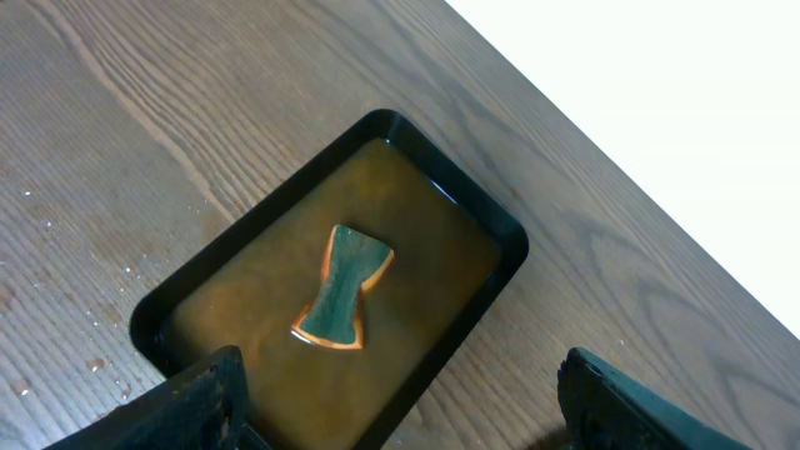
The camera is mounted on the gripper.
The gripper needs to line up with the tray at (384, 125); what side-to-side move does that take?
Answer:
Left 1.8 cm.
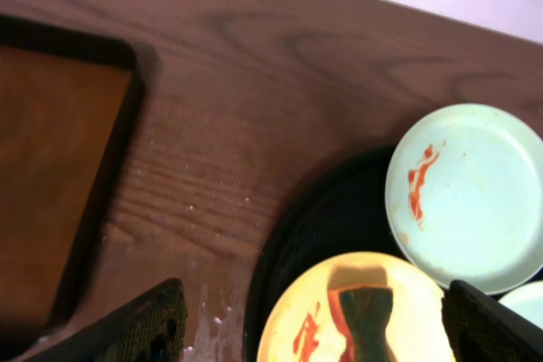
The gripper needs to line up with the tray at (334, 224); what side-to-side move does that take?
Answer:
Right 1.9 cm.
